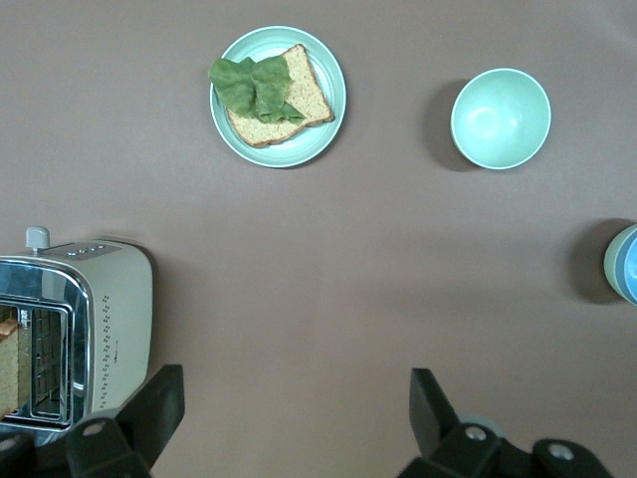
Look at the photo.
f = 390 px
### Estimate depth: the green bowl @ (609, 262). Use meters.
0.562 m

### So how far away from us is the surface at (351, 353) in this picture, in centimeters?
63.3 cm

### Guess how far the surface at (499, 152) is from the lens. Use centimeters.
56.8 cm

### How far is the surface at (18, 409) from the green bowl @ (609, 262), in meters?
0.829 m

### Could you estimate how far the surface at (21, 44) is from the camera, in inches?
23.1 in

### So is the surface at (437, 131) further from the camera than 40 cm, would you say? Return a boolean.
true

